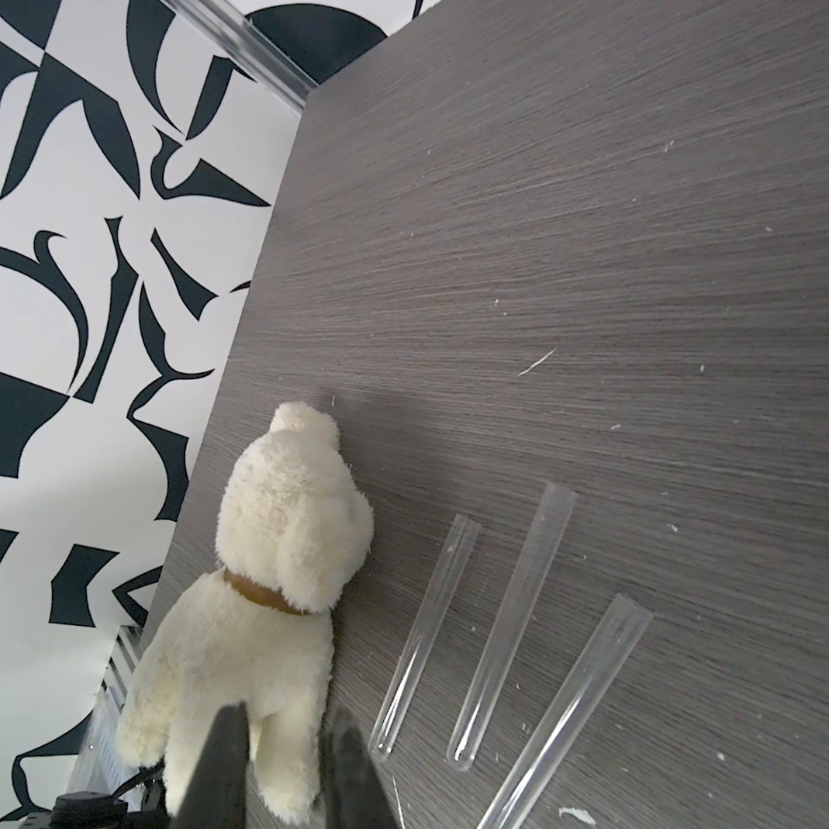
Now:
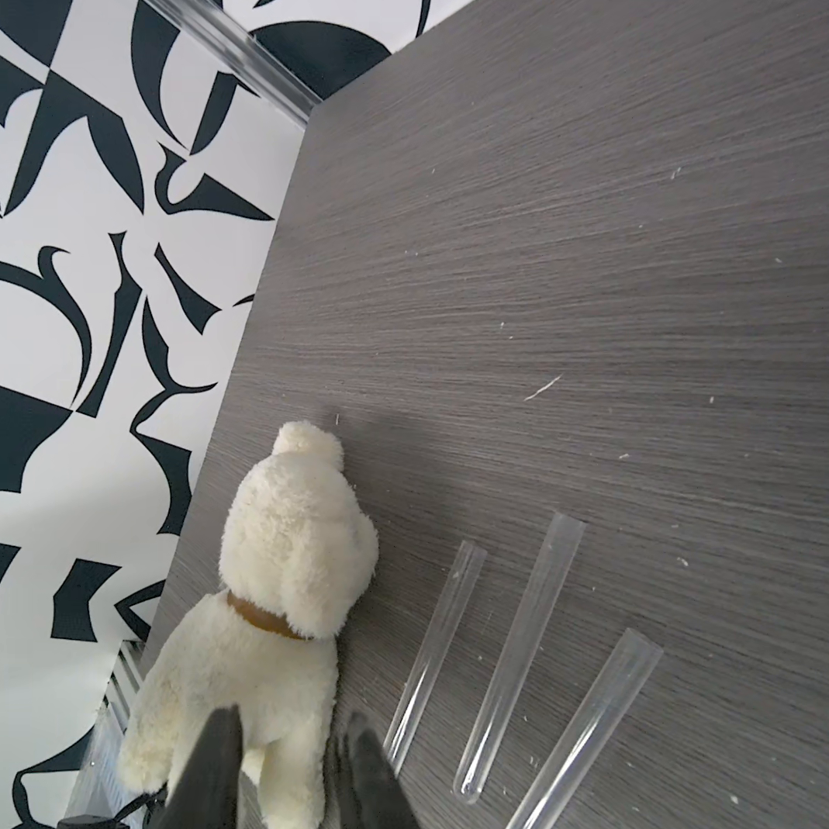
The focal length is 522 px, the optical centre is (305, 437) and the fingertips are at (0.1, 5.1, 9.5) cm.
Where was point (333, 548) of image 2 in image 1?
[329, 522]
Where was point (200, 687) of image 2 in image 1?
[196, 661]
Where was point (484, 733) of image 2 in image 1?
[477, 701]
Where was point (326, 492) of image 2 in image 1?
[321, 468]
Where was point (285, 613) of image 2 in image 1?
[281, 586]
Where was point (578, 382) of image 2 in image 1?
[571, 356]
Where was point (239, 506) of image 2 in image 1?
[235, 482]
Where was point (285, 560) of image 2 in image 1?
[281, 534]
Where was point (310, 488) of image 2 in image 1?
[306, 463]
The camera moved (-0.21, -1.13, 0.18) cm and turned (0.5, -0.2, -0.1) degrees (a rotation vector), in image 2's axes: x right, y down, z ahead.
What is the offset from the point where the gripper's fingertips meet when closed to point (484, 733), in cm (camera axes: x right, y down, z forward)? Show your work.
Same point in image 1: (477, 701)
Lens distortion: small, but non-square pixels can throw off triangulation
Depth by eye ≈ 28.4 cm
Right of the camera ≈ 9.8 cm
Down from the camera ≈ 15.0 cm
From the fingertips = (right, down, depth) - fingertips = (9.8, 15.0, 28.4) - (0.1, 5.1, 9.5) = (9.7, 9.9, 18.9) cm
Between the fingers? no
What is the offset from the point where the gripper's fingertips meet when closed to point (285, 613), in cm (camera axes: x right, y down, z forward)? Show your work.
Same point in image 1: (281, 586)
Lens distortion: small, but non-square pixels can throw off triangulation
Depth by eye ≈ 31.3 cm
Right of the camera ≈ -1.2 cm
Down from the camera ≈ 9.8 cm
From the fingertips = (right, down, depth) - fingertips = (-1.2, 9.8, 31.3) - (0.1, 5.1, 9.5) = (-1.3, 4.7, 21.8) cm
Between the fingers? no
